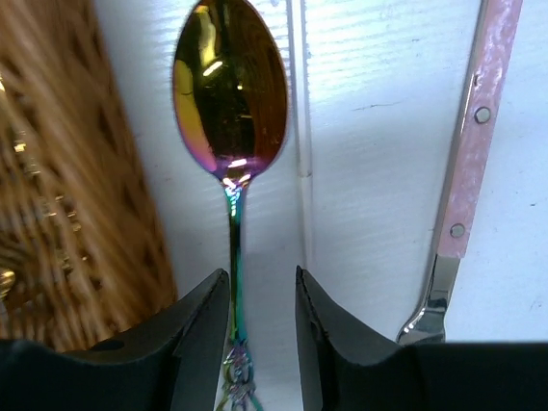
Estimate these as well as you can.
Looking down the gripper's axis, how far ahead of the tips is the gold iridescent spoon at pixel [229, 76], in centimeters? 3.8 centimeters or so.
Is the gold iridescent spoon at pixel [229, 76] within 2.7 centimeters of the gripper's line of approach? No.
